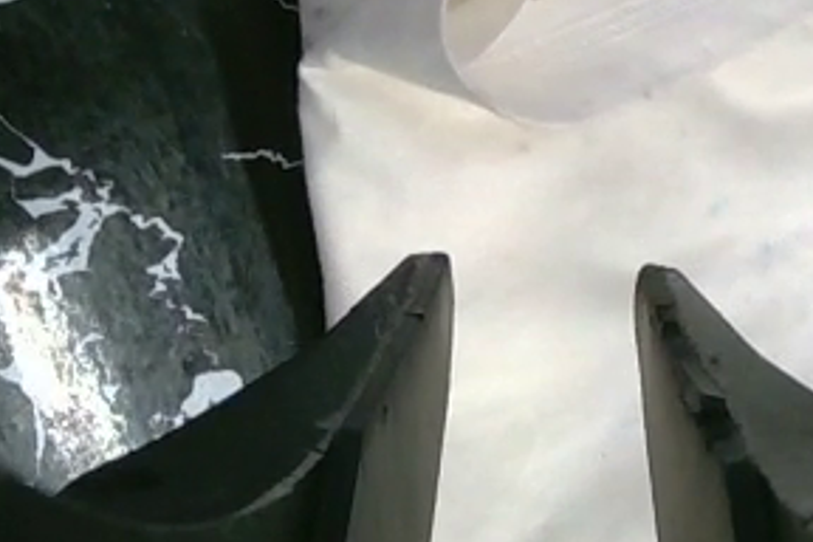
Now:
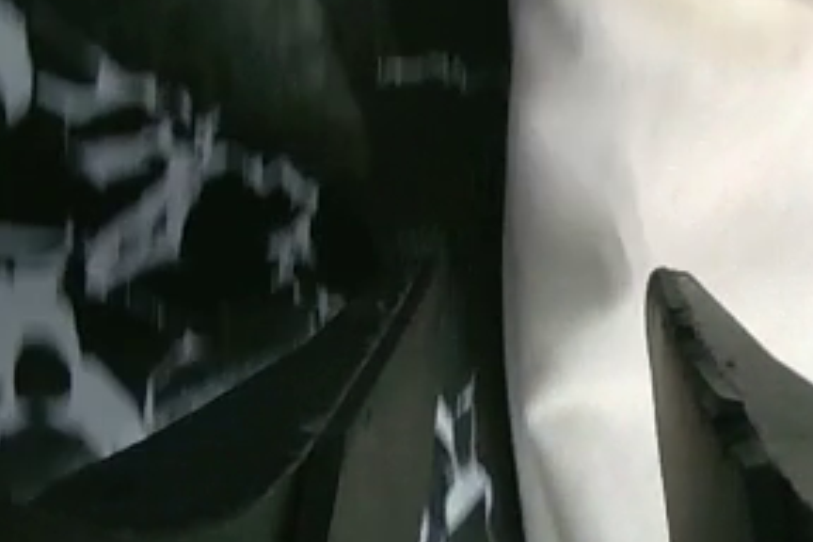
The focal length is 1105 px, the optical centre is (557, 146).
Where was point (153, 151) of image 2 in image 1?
[69, 200]
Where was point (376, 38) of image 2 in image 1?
[220, 132]
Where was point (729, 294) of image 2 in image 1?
[493, 317]
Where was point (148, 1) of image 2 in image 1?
[65, 108]
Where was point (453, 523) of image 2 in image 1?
hidden
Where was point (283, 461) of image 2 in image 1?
on the gripper
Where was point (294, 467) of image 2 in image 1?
on the gripper
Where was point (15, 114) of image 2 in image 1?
out of view
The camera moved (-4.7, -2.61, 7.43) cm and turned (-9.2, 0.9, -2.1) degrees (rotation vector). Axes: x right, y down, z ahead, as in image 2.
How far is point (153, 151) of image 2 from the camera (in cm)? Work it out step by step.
Match in image 1: (69, 200)
Lens distortion: small
With the camera's turn undone = (69, 200) rotated by (9.2, -0.9, 2.1) degrees = (46, 3)
Shift in y = 3 - 151 = -148 px
Pixels from centre = 3 - 146 = -143 px
Depth = (focal length * move down - pixels from centre * move ahead) / shift = (1105 * (-2.61) - (-143) * 7.43) / (-148) = (-2884.05 - (-1062.49)) / (-148) = -1821.56 / (-148) = 12.3 cm
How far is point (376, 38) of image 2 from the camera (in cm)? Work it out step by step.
Match in image 1: (220, 132)
Lens distortion: small
With the camera's turn undone = (220, 132) rotated by (9.2, -0.9, 2.1) degrees = (199, -61)
Shift in x = 199 - 376 = -177 px
Pixels from centre = 199 - 557 = -358 px
Depth = (focal length * move right - pixels from centre * move ahead) / shift = (1105 * (-4.7) - (-358) * 7.43) / (-177) = (-5193.5 - (-2659.94)) / (-177) = -2533.56 / (-177) = 14.3 cm
